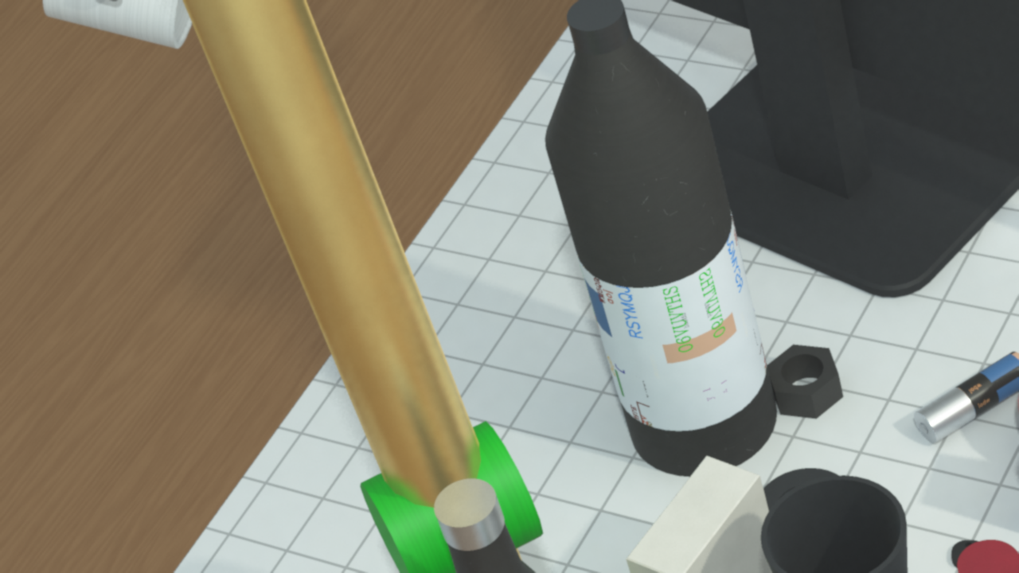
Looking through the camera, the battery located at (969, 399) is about 1.50 m away.
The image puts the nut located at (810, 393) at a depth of 1.53 m.
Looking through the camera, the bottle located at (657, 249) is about 1.41 m away.
